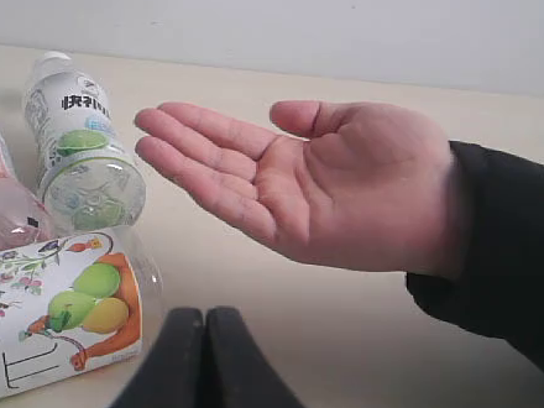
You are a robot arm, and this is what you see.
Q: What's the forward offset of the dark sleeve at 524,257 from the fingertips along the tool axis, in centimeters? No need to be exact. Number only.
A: 11
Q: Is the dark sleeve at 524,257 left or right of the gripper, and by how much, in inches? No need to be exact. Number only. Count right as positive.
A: +5
